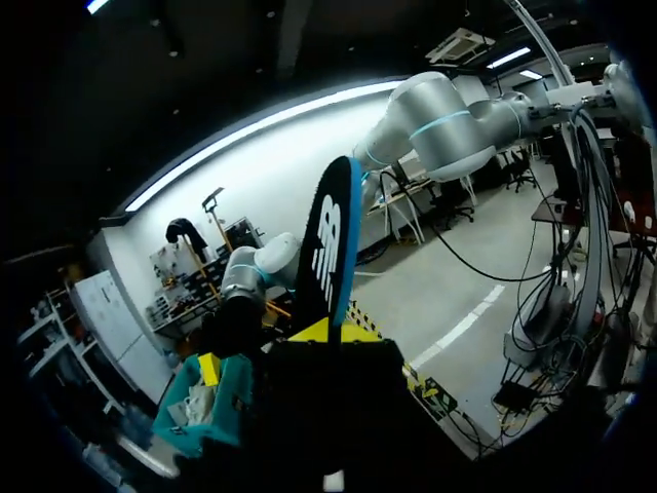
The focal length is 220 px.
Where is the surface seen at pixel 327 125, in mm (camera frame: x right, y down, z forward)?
(-74, -1769, 2956)

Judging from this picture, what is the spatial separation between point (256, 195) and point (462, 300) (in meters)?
2.778

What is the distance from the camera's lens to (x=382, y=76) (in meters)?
2.716

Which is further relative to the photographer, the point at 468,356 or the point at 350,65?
the point at 350,65

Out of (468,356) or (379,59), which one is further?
(379,59)

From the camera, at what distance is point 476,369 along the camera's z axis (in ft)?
2.909

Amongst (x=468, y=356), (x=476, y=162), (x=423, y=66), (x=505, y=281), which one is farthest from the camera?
(x=423, y=66)

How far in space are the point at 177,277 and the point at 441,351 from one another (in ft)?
11.283

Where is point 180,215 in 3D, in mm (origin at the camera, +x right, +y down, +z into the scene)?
(-2265, -403, 2615)

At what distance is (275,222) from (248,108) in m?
1.684

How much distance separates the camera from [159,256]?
255.1cm

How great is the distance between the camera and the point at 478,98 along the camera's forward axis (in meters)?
3.036

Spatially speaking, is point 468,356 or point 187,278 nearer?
point 468,356

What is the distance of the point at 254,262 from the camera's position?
0.444 meters

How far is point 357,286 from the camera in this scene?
2.697m

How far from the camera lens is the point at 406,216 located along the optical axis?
10.289 feet

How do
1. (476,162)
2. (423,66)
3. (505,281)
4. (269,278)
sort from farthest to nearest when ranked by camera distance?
1. (423,66)
2. (505,281)
3. (269,278)
4. (476,162)

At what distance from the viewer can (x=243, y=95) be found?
2298 mm

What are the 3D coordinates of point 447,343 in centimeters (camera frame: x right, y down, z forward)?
(77.7, 68.8, 120.8)

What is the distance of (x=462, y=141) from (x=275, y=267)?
1.308ft

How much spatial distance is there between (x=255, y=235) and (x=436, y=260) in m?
2.286

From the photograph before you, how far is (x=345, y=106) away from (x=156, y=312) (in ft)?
14.947

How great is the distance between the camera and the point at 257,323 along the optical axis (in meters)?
0.335
